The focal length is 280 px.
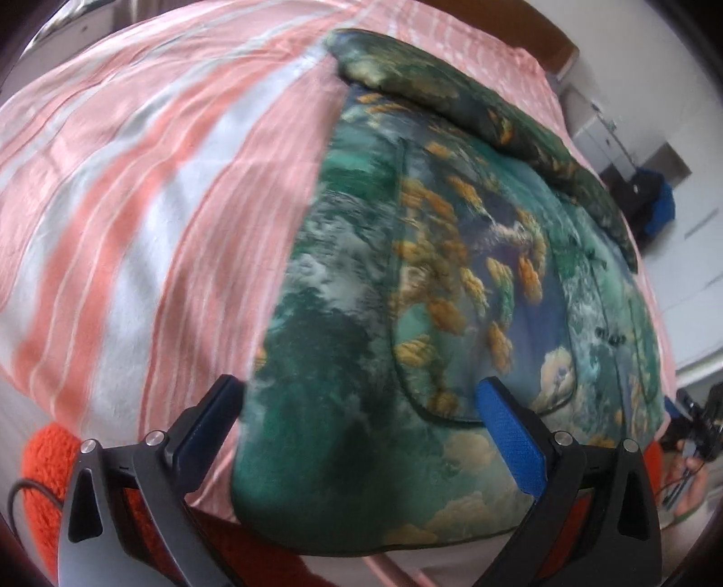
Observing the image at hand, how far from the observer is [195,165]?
0.131 m

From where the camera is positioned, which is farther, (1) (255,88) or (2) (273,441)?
(1) (255,88)

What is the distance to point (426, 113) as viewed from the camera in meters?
0.200

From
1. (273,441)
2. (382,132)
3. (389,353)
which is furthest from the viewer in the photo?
(382,132)

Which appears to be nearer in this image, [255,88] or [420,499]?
[420,499]

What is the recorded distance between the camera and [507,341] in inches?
5.23

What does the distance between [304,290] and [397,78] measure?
0.705ft

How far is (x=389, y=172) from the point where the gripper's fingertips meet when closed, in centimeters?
10.3

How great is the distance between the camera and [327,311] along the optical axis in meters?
0.097

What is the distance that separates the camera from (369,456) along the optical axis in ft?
0.284

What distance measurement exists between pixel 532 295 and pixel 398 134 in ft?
0.438

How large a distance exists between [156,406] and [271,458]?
54 mm

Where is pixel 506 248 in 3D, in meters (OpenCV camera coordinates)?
(0.091, -0.032, 0.155)

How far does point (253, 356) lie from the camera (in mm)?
108

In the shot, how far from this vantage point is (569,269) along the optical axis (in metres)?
0.191

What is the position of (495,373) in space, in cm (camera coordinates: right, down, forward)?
(6.7, 3.6, 12.3)

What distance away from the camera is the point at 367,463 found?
0.085 m

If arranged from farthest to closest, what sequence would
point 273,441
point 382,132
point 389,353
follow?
point 382,132 → point 389,353 → point 273,441

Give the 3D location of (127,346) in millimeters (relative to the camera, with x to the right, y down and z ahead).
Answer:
(-97, 19, 85)

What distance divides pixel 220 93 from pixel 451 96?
21.0 centimetres

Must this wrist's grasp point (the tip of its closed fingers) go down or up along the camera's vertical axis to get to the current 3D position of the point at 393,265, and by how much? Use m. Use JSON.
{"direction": "up", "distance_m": 0.049}

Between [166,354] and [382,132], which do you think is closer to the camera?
[166,354]

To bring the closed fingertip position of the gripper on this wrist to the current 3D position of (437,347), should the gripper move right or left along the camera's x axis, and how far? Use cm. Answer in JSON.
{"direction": "right", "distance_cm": 3.2}

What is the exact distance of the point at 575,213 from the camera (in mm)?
273

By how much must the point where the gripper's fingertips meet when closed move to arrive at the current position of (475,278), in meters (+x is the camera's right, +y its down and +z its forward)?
(0.059, -0.046, 0.004)

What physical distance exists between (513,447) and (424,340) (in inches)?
2.15

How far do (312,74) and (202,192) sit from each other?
198mm
